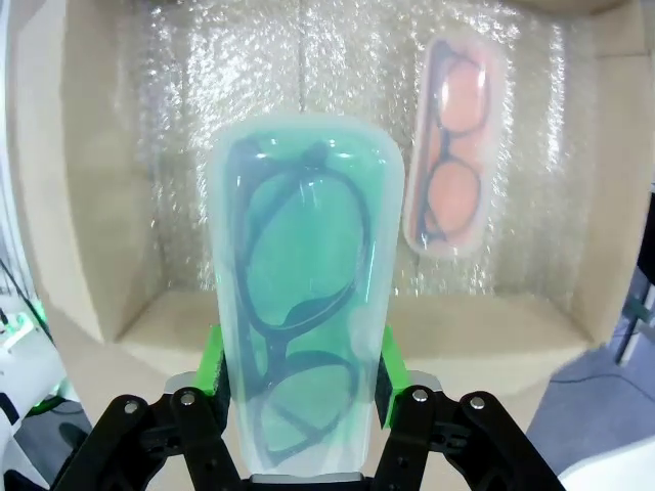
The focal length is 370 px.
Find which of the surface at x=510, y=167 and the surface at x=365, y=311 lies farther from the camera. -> The surface at x=510, y=167.
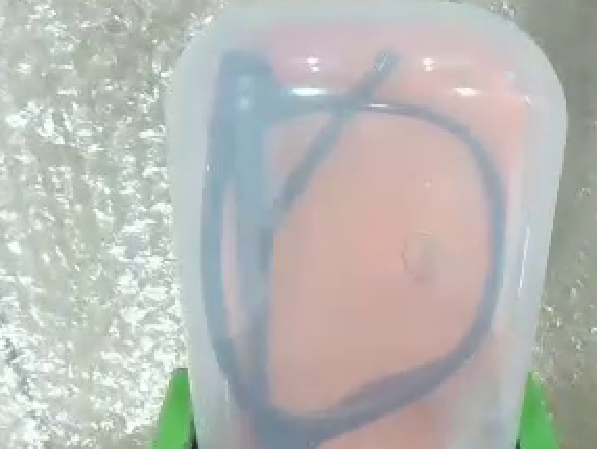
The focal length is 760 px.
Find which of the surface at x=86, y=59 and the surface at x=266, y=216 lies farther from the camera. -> The surface at x=86, y=59.
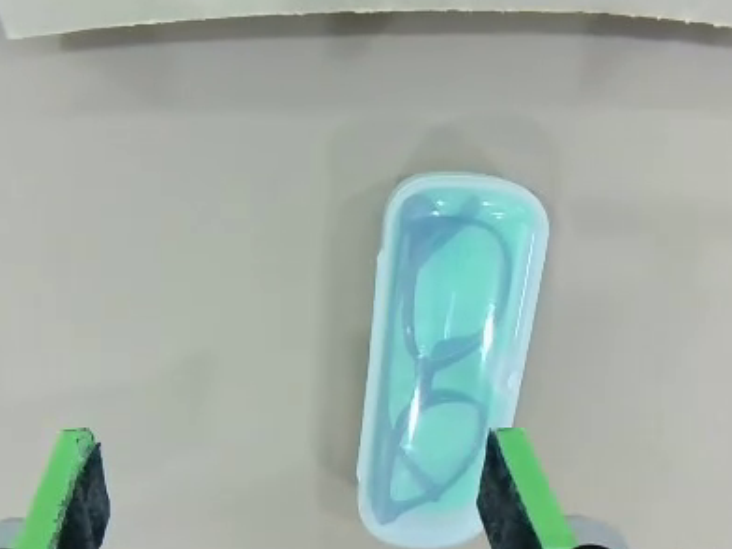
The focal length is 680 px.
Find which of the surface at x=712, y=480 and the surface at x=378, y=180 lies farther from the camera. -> The surface at x=712, y=480.
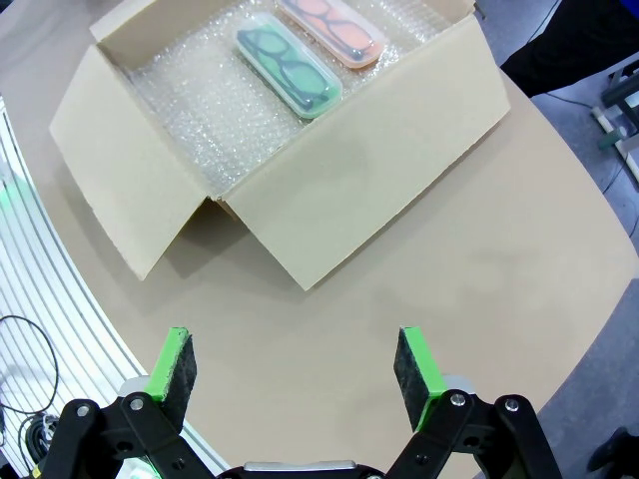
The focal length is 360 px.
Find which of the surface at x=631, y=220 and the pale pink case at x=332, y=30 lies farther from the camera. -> The surface at x=631, y=220.
